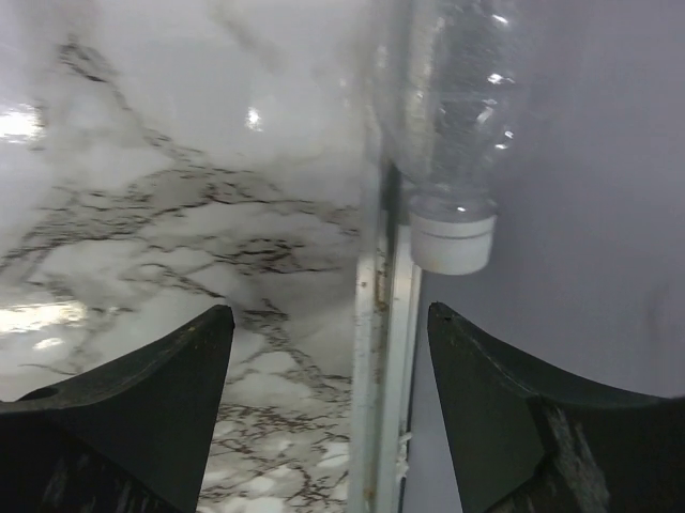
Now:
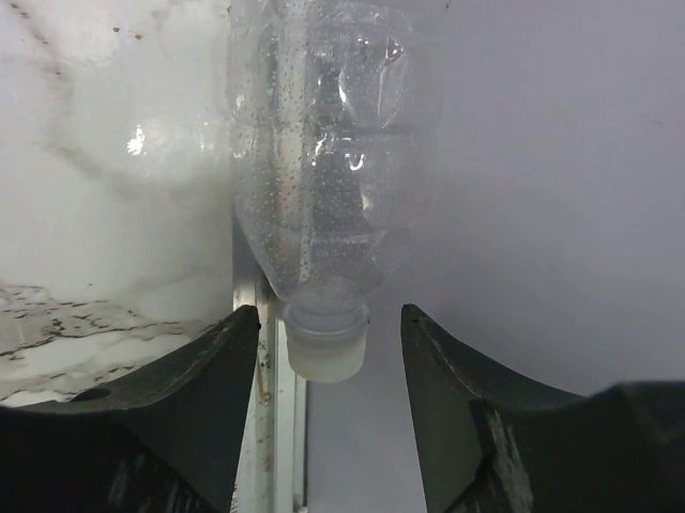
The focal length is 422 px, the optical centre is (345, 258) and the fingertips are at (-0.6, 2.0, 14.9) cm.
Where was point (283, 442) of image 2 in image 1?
[395, 354]
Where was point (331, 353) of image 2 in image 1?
[455, 241]
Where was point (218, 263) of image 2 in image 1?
[350, 147]
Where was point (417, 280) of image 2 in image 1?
[551, 171]
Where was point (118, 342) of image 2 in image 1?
[259, 213]
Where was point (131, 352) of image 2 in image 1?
[269, 225]
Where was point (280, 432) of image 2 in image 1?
[394, 342]
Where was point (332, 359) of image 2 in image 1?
[456, 249]
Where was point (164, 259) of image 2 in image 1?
[303, 137]
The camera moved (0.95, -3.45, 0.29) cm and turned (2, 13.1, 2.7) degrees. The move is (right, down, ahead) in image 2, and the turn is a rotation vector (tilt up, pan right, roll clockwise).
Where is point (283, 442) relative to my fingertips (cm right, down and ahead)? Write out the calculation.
Same point in image 1: (395, 354)
Lens distortion: small
Corrected for the turn = (395, 354) rotated by (-2, -13.1, -2.7) degrees = (303, 369)
Disparity in y = 369 − 442 = -73 px
Pixels from centre = 369 − 258 = 111 px
Depth = (focal length × move down − pixels from centre × move ahead) ÷ disparity = (422 × (-3.45) − 111 × 0.29) ÷ (-73) = (-1455.9 − 32.19) ÷ (-73) = -1488.09 ÷ (-73) = 20.4 cm
Right of the camera = (x − centre x) × depth ÷ focal length = (283 − 345) × 20.4 ÷ 422 = -3.0 cm
Down from the camera = (y − centre y) × depth ÷ focal length = (442 − 258) × 20.4 ÷ 422 = 8.9 cm
From the fingertips = (right, down, depth) − fingertips = (-3.0, 8.9, 20.4) − (-0.6, 2.0, 14.9) = (-2.4, 6.9, 5.5) cm
Between the fingers? no
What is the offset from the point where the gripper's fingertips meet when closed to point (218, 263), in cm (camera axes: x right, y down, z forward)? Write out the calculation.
Same point in image 1: (350, 147)
Lens distortion: small
Corrected for the turn = (350, 147) rotated by (-2, -13.1, -2.7) degrees = (247, 162)
Disparity in y = 162 − 263 = -101 px
Pixels from centre = 162 − 258 = -96 px
Depth = (focal length × move down − pixels from centre × move ahead) ÷ disparity = (422 × (-3.45) − (-96) × 0.29) ÷ (-101) = (-1455.9 − (-27.84)) ÷ (-101) = -1428.06 ÷ (-101) = 14.1 cm
Right of the camera = (x − centre x) × depth ÷ focal length = (218 − 345) × 14.1 ÷ 422 = -4.2 cm
Down from the camera = (y − centre y) × depth ÷ focal length = (263 − 258) × 14.1 ÷ 422 = 0.2 cm
From the fingertips = (right, down, depth) − fingertips = (-4.2, 0.2, 14.1) − (-0.6, 2.0, 14.9) = (-3.6, -1.8, -0.8) cm
Between the fingers? maybe
